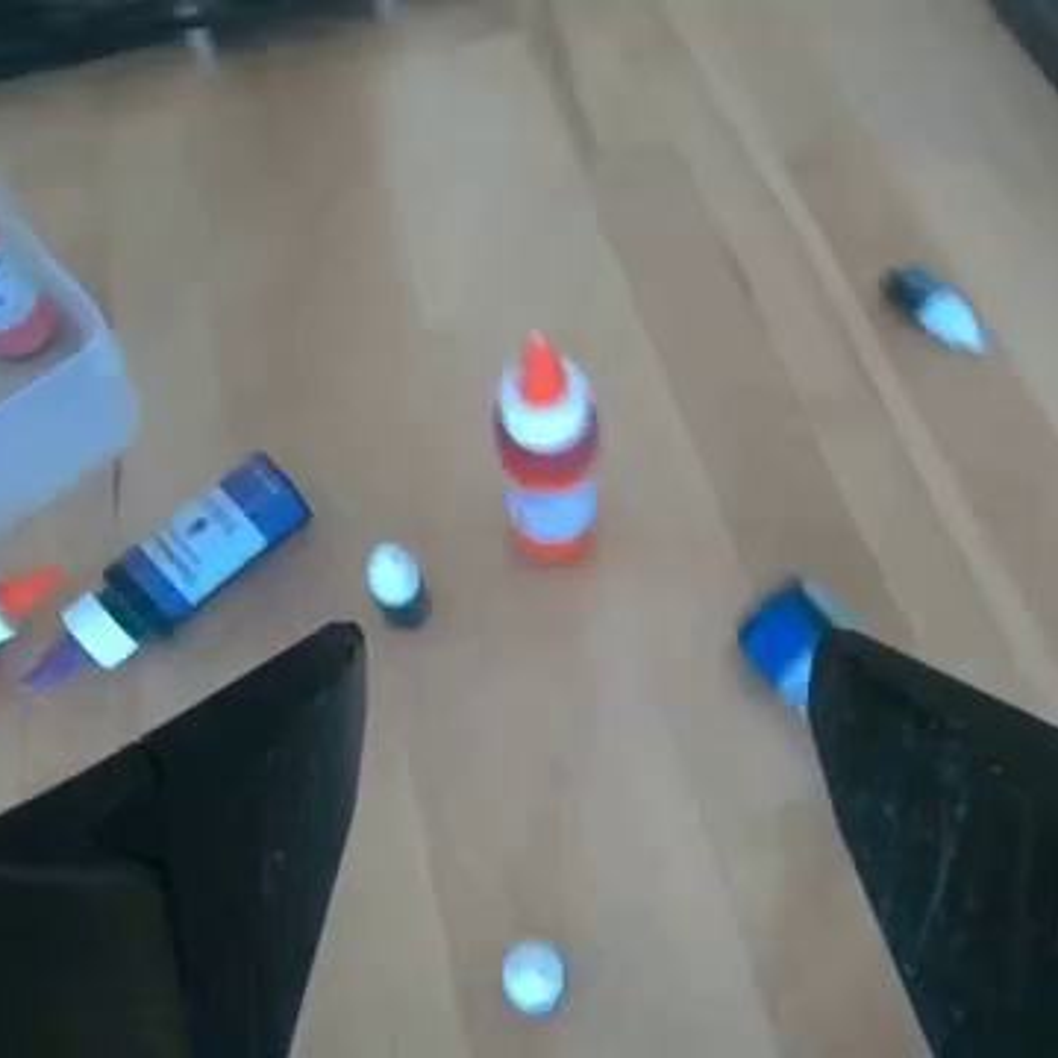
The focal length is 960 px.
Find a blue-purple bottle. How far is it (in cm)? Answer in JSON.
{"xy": [245, 515], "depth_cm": 35.9}
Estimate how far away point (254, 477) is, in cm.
36.5
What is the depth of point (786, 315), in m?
0.421
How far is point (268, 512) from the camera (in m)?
0.362
